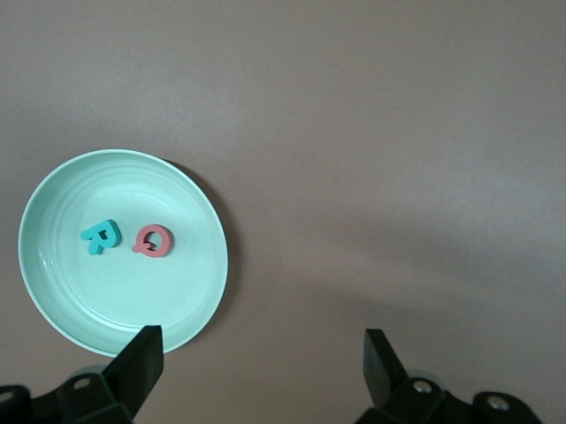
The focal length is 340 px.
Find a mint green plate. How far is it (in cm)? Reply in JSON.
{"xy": [97, 298], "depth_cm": 34.5}
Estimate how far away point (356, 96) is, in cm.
31.6
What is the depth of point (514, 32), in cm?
30.4
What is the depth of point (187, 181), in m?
0.306
